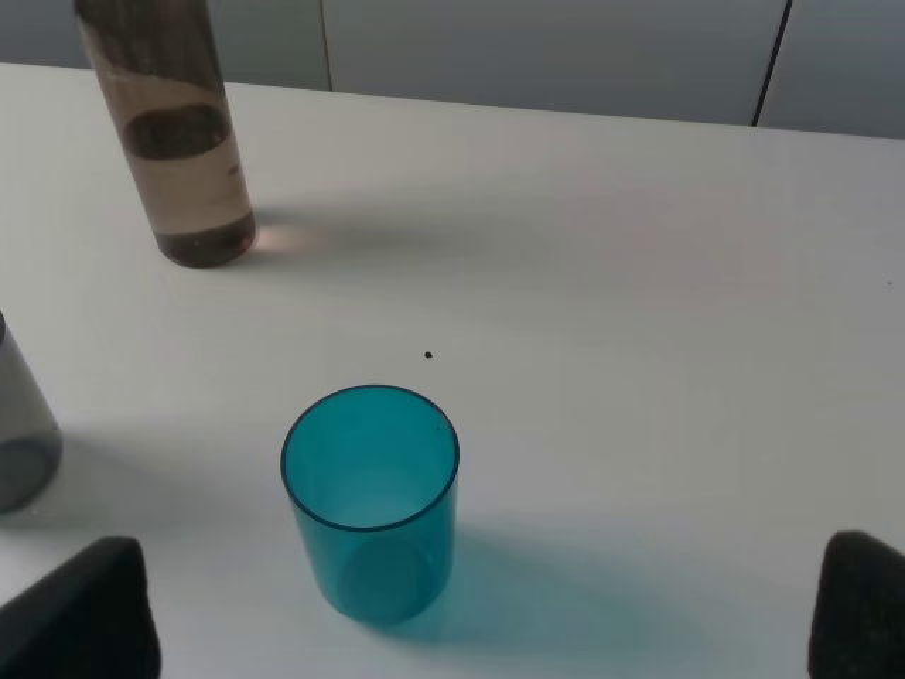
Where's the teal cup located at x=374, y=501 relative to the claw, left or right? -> left
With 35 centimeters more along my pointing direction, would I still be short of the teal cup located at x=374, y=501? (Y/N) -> N
